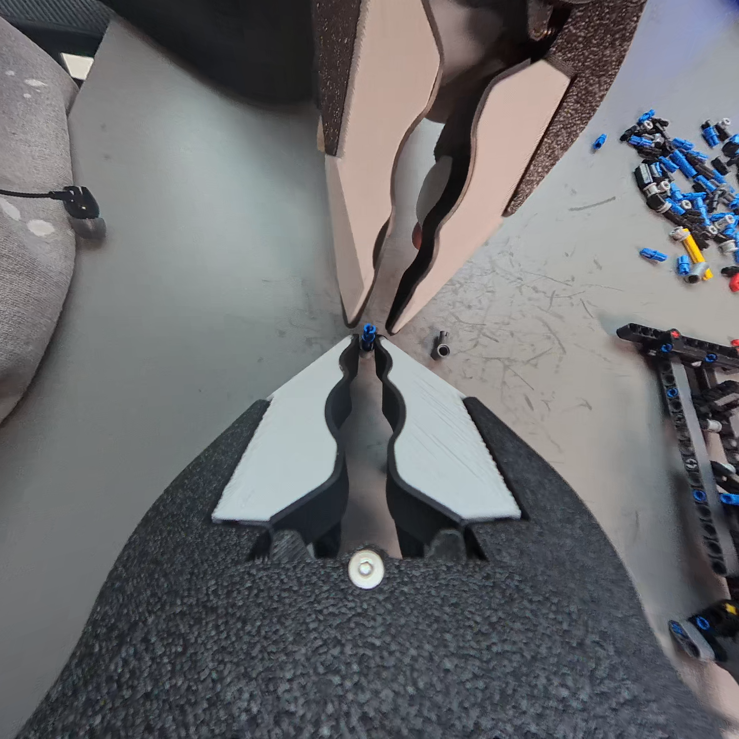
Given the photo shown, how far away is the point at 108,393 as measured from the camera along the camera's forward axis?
0.134 meters

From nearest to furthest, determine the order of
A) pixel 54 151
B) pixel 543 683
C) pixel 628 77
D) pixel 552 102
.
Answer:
pixel 543 683, pixel 552 102, pixel 54 151, pixel 628 77

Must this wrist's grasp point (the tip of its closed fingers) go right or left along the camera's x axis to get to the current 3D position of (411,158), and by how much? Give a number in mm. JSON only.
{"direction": "right", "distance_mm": 26}

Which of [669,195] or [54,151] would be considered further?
[669,195]

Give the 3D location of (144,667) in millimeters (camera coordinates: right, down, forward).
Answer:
(-30, 40, 41)

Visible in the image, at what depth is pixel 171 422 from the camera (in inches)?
5.34

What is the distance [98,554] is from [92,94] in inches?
8.82

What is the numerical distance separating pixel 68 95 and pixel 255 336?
16.4 cm

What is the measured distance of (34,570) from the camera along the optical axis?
11.5cm

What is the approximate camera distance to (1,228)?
114 mm

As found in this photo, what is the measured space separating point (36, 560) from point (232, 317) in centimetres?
11.8

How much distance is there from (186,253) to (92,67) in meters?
0.120

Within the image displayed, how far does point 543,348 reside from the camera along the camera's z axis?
0.595 ft

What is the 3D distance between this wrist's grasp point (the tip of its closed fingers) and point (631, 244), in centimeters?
20.4

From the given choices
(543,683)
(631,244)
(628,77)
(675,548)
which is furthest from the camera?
(628,77)

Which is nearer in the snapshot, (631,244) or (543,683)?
(543,683)

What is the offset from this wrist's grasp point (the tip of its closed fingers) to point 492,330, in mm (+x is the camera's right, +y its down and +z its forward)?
(70, -8, 25)

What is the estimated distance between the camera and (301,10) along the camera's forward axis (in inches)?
7.01

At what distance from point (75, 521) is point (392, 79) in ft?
0.624

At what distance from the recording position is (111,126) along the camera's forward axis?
161mm

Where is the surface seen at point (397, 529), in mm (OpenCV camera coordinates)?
(13, 73, 143)

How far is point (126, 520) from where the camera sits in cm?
12.4

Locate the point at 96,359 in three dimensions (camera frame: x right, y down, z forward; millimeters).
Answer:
(-119, -4, 136)

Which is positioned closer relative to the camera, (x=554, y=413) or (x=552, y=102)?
(x=552, y=102)

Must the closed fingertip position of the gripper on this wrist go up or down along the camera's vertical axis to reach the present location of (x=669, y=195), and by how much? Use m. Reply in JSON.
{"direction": "up", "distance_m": 0.113}

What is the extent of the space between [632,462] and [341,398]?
0.585ft

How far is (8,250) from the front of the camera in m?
0.114
